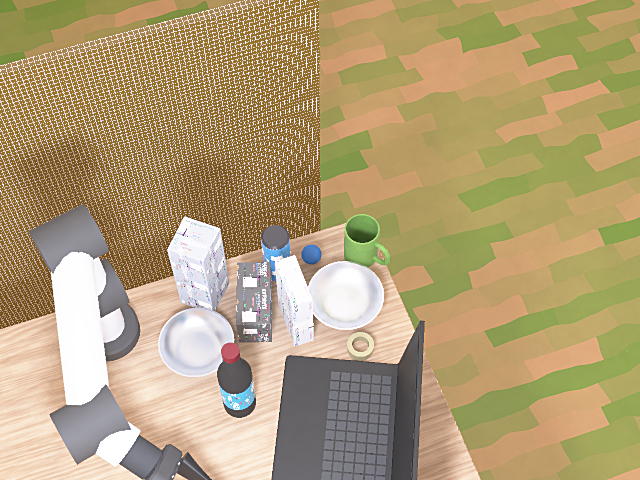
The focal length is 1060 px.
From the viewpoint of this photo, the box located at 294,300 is 185 cm away.
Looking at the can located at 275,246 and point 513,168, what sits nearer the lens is the can located at 275,246.
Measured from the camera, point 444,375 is 274 cm away.
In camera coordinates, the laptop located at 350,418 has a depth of 191 cm.
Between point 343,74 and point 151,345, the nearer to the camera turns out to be point 151,345.
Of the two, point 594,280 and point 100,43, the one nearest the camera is point 100,43.
